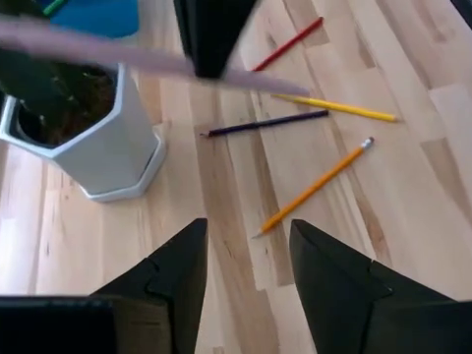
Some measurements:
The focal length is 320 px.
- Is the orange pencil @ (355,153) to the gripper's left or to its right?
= right
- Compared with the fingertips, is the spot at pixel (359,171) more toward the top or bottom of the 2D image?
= top
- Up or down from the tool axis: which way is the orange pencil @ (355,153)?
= down
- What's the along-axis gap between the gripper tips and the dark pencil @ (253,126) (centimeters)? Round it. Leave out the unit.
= 34
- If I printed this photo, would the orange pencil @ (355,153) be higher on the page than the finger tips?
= yes
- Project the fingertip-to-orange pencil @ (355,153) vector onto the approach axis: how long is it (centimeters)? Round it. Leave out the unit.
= 28
